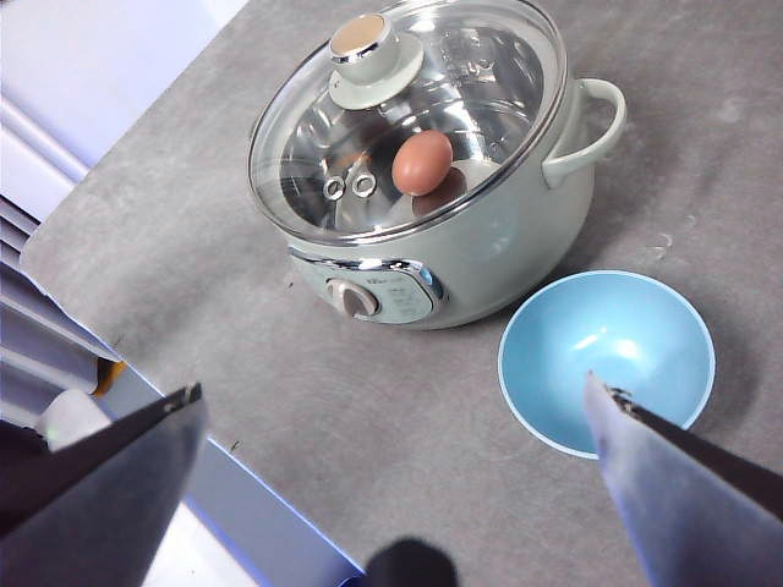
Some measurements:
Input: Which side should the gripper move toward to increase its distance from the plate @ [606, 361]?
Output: left
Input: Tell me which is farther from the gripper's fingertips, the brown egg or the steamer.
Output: brown egg
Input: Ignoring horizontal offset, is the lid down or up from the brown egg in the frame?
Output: up
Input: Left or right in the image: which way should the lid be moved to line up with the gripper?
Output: left
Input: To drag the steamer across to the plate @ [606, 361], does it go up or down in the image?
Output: down
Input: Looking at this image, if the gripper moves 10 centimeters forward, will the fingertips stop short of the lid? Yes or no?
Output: yes
